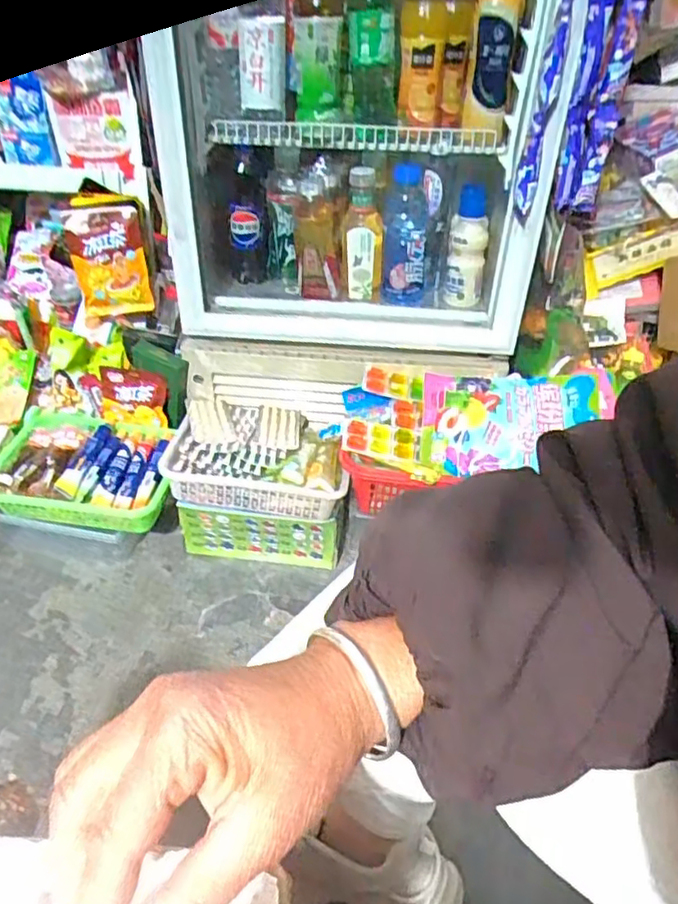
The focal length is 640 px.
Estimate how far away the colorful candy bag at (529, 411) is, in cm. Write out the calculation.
Endpoints: (422, 416), (612, 412)
Physical size ≈ 26.9 cm
Size in the image = √((612 − 422)² + (416 − 412)²) = 190 px
Distance = focal length × physical size ÷ size in the image = 640 × 26.9 ÷ 190 = 90.6 cm
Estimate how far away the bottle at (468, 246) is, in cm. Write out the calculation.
Endpoints: (475, 183), (460, 309)
Physical size ≈ 20.0 cm
Size in the image = √((475 − 460)² + (309 − 183)²) = 127 px
Distance = focal length × physical size ÷ size in the image = 640 × 20.0 ÷ 127 = 100.8 cm
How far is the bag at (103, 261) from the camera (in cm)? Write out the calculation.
Endpoints: (98, 205), (117, 317)
Physical size ≈ 18.2 cm
Size in the image = √((117 − 98)² + (317 − 205)²) = 114 px
Distance = focal length × physical size ÷ size in the image = 640 × 18.2 ÷ 114 = 102.2 cm
